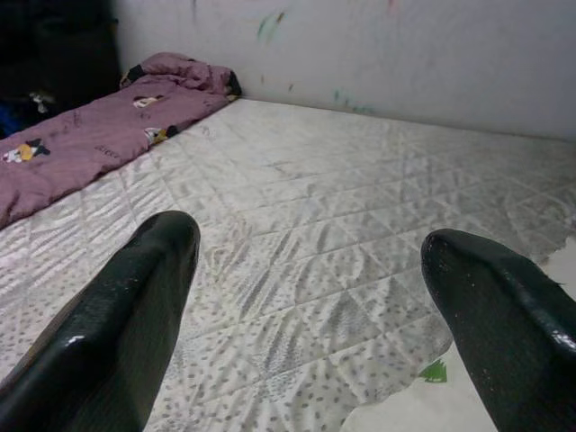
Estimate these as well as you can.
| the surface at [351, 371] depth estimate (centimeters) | 48 |
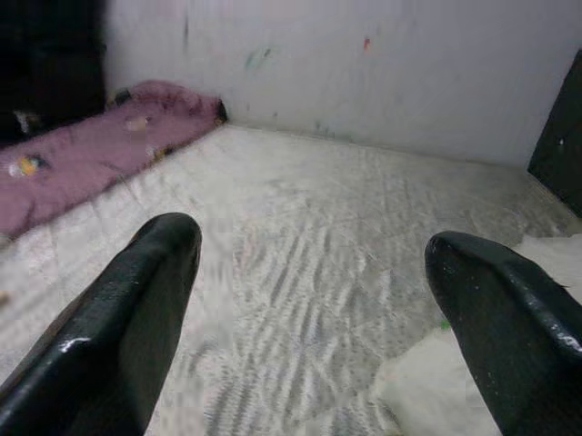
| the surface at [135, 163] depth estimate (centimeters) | 106 |
